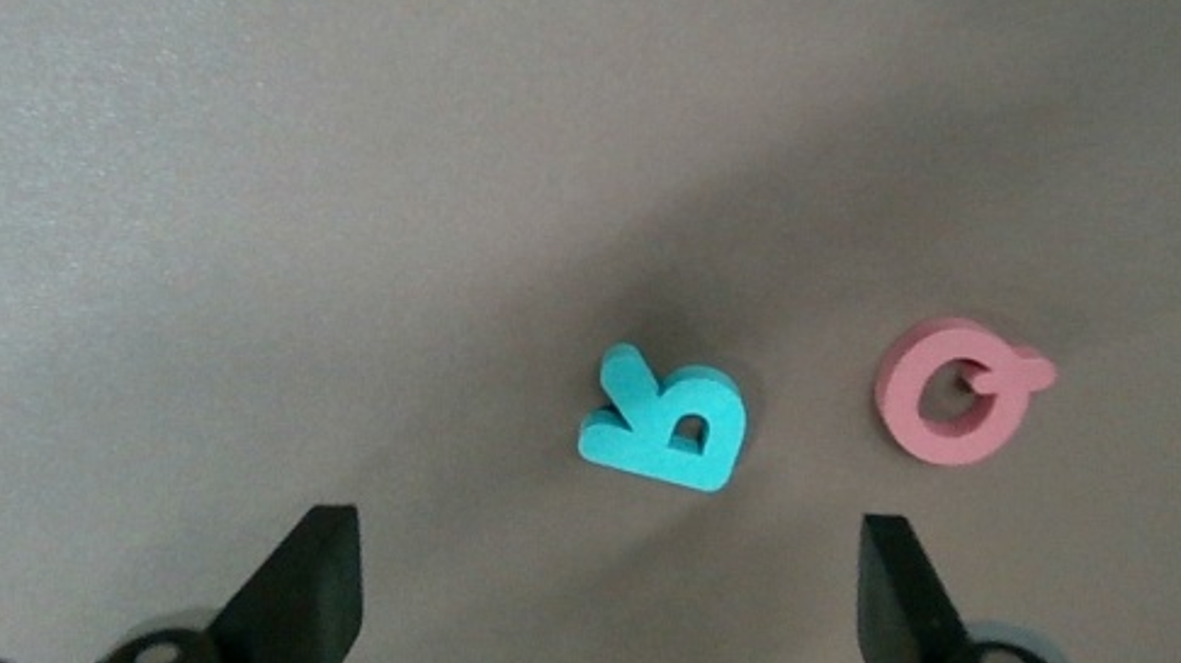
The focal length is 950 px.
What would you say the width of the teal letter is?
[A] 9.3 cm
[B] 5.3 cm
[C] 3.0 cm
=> C
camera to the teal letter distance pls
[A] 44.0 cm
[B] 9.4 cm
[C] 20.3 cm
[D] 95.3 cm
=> C
